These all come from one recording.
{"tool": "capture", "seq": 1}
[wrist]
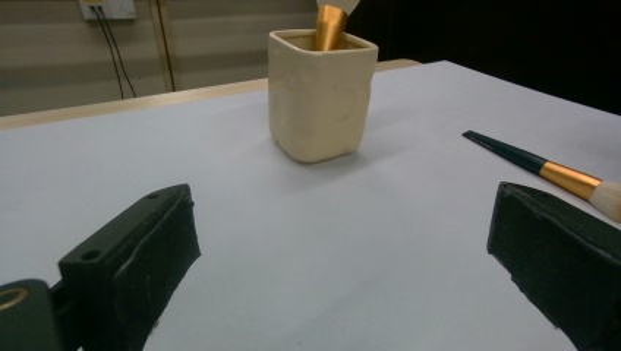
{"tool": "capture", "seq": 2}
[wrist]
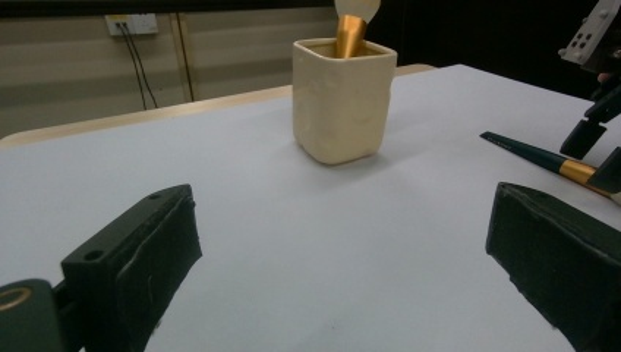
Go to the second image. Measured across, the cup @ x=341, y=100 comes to 0.095 m.
